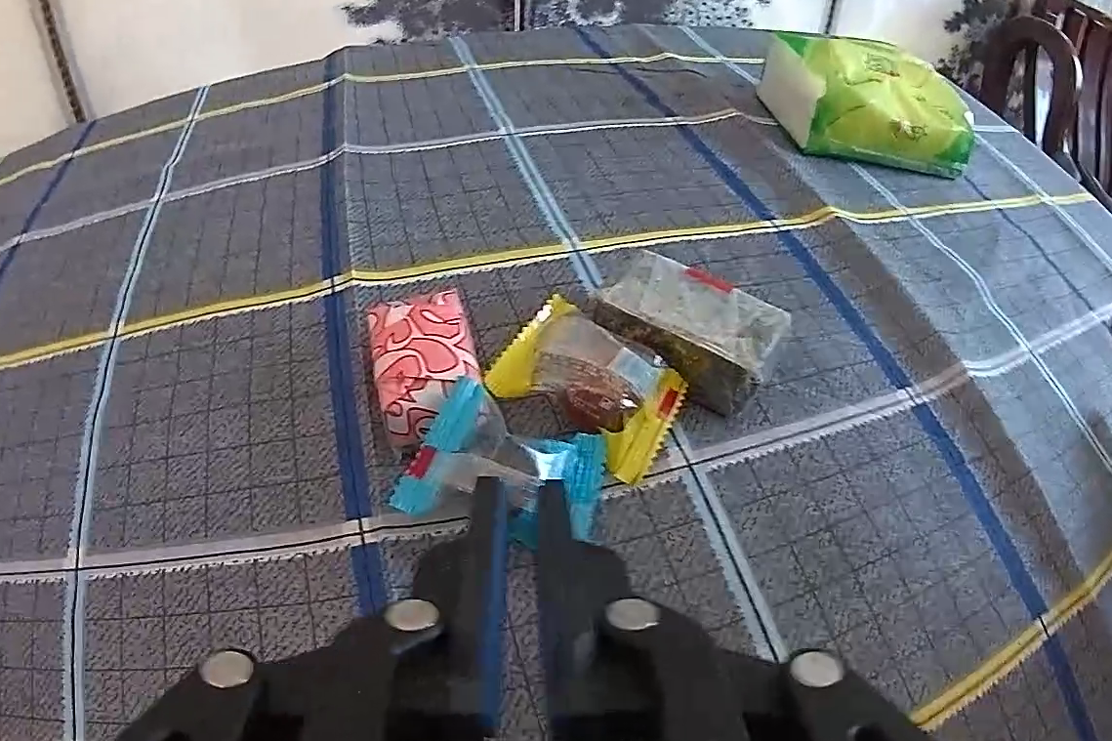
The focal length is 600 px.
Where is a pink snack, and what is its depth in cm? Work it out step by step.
Pixel: (421, 353)
Endpoints: (371, 381), (478, 360)
Apparent span = sqrt((478 - 371)**2 + (381 - 360)**2) = 109 px
Physical span ~ 3.4 cm
Distance from the camera = focal length * physical span / apparent span = 600 * 3.4 / 109 = 18.7 cm
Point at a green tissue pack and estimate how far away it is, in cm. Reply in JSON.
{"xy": [865, 104], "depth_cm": 29.4}
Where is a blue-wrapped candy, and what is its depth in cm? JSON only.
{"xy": [499, 457], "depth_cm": 16.2}
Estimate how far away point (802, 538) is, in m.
0.167
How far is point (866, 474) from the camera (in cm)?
18.1
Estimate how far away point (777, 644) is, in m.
0.144
